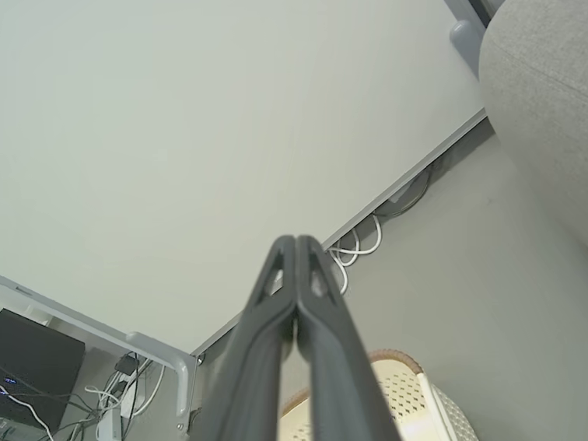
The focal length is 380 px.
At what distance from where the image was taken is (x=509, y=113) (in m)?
0.346

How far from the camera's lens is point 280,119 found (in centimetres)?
67.2

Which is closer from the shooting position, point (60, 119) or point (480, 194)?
point (60, 119)

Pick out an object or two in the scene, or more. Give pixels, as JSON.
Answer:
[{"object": "basket", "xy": [427, 425]}]

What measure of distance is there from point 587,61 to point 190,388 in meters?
0.979

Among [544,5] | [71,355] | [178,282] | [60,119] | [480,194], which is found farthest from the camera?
[71,355]

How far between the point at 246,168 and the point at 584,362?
1.919 ft

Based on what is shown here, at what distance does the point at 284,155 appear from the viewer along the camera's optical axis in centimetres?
71.0

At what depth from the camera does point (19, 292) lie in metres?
0.819

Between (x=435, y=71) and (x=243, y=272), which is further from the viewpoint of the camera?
(x=243, y=272)

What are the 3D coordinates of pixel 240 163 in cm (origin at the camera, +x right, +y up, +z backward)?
(-10.0, 10.5, -70.9)

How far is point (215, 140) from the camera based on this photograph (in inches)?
26.77

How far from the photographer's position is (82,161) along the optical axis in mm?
673

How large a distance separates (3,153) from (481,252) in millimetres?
834

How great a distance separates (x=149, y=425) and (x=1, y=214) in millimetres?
750

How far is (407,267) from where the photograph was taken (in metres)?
0.731

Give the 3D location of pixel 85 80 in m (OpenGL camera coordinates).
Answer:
(-0.330, 0.221, -0.599)

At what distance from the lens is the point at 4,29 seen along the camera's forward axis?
0.547m
